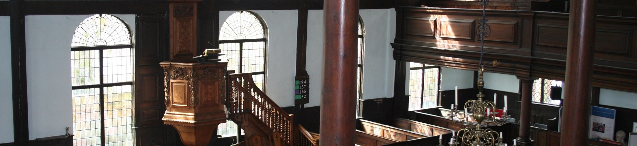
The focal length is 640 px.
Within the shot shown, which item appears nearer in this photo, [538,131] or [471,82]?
[538,131]

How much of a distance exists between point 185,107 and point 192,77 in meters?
0.55

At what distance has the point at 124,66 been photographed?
11.2 meters

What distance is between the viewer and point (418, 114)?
1538cm

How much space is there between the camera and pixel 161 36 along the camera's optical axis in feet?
36.4

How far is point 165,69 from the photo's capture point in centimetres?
1030

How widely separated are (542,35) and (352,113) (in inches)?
320

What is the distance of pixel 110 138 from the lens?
11.2 metres

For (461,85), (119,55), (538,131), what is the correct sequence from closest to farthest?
(119,55)
(538,131)
(461,85)

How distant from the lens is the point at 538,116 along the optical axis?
53.3 ft

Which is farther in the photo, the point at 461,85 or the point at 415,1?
the point at 461,85

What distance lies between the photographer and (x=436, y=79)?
55.2 ft

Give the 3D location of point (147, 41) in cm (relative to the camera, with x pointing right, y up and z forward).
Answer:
(-298, 55, 1105)

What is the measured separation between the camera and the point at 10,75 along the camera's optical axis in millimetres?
9766

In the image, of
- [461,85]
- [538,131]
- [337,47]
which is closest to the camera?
[337,47]

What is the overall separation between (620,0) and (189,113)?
28.5 ft

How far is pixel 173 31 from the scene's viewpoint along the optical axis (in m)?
10.9

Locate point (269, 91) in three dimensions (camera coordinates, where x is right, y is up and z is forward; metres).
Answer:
(-1.00, -0.37, 12.86)

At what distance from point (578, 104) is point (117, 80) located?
7.52m

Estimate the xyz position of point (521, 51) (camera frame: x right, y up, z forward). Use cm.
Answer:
(389, 41, 1216)

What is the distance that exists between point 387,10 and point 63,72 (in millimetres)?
7356

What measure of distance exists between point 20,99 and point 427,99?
10097 mm

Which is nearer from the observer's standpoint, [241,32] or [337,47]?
[337,47]
